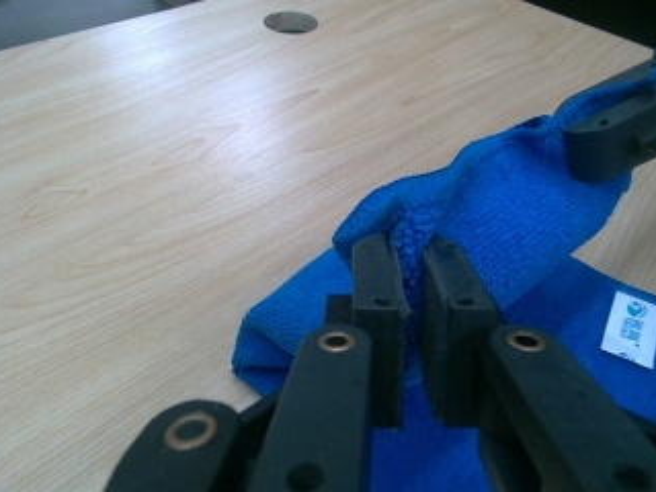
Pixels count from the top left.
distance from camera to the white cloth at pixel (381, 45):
Not visible.
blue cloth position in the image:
(497, 216)
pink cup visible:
0.
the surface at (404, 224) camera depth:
10.5 cm.
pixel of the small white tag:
(634, 329)
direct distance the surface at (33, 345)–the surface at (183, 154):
13.2 cm.
